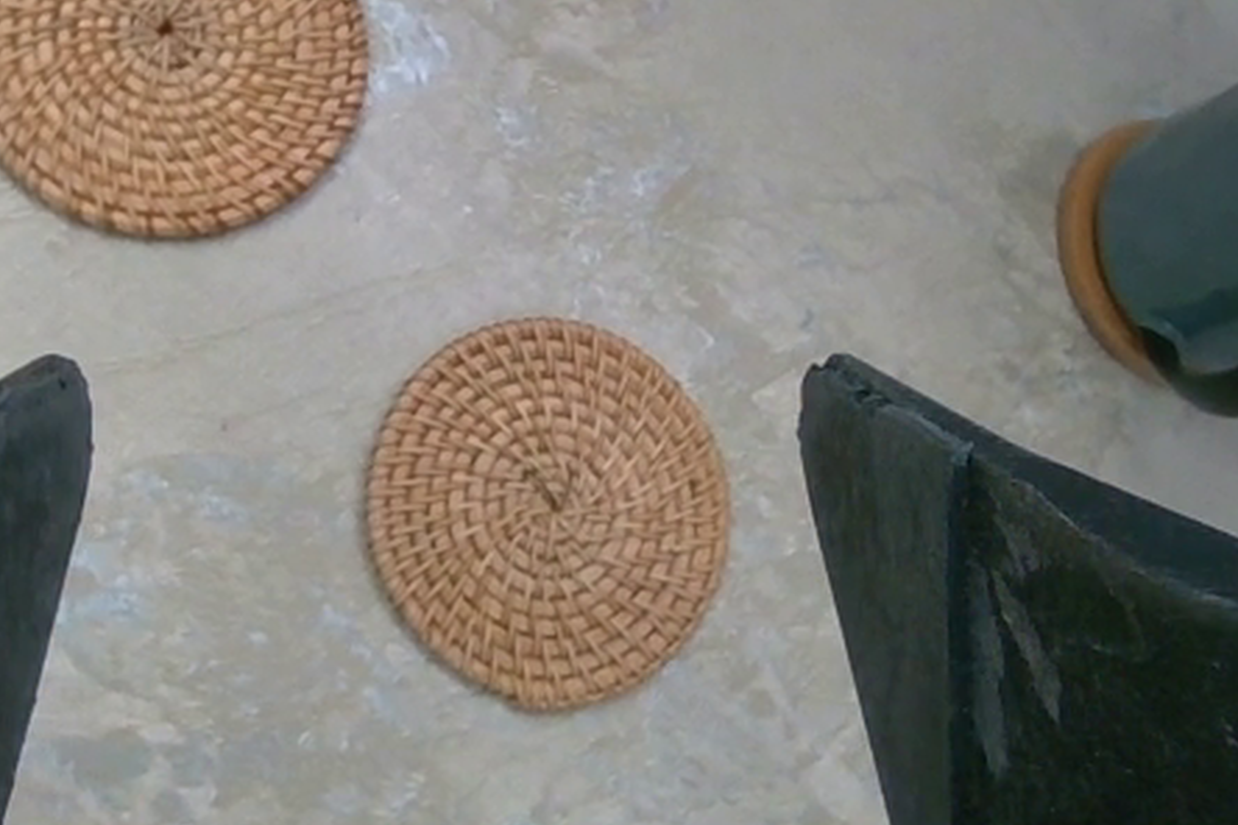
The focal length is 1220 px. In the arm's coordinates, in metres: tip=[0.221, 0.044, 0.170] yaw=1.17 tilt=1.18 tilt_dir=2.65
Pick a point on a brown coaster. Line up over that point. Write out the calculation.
Brown coaster: pixel (545, 466)
Where the gripper would land: (313, 493)
Offset right in the picture ≈ 0.060 m
Offset up in the picture ≈ 0.007 m
Picture right, in the arm's axes = (cos(yaw), sin(yaw)) = (cos(1.17), sin(1.17)) = (0.390, 0.921)
Picture up, in the arm's axes = (-sin(yaw), cos(yaw)) = (-0.921, 0.390)
Move = offset right × picture right + offset up × picture up = 0.060 × (0.390, 0.921) + 0.007 × (-0.921, 0.390) = (0.017, 0.058) m
New position = tip + move = (0.221, 0.044) + (0.017, 0.058) = (0.238, 0.102) m
Distance to move = √(0.017² + 0.058²) = 0.060 m
Lined up before moving (within 0.02 m)? 0.060 ≥ 0.02, so no
